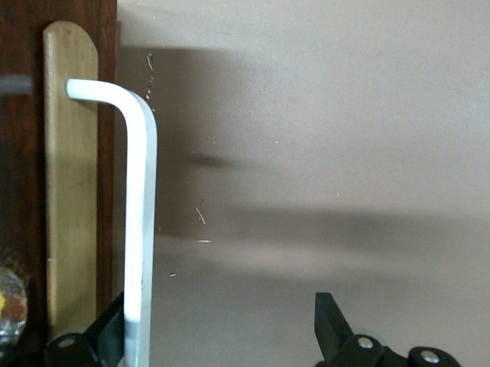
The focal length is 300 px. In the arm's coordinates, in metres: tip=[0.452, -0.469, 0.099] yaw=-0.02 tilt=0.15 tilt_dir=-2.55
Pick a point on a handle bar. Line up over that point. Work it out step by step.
Handle bar: pixel (142, 215)
Spot straight below the gripper: (250, 234)
Offset right in the picture ≈ -0.026 m
Offset up in the picture ≈ 0.058 m
Picture right, in the arm's axes = (cos(yaw), sin(yaw)) = (cos(-0.02), sin(-0.02)) = (1.000, -0.020)
Picture up, in the arm's axes = (-sin(yaw), cos(yaw)) = (0.020, 1.000)
Move = offset right × picture right + offset up × picture up = -0.026 × (1.000, -0.020) + 0.058 × (0.020, 1.000) = (-0.025, 0.059) m
Goal = tip + move = (0.452, -0.469) + (-0.025, 0.059) = (0.427, -0.410) m
Distance to move = √((-0.025)² + 0.059²) = 0.064 m
Lined up already (within 0.02 m)? 0.064 ≥ 0.02, so no
